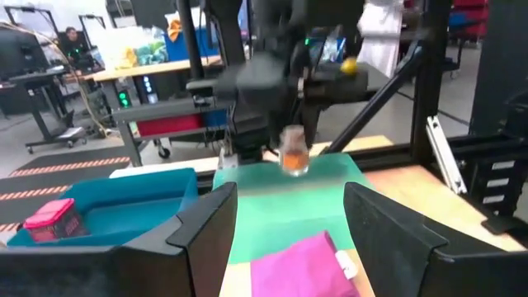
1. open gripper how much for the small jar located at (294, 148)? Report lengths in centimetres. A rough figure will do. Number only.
4
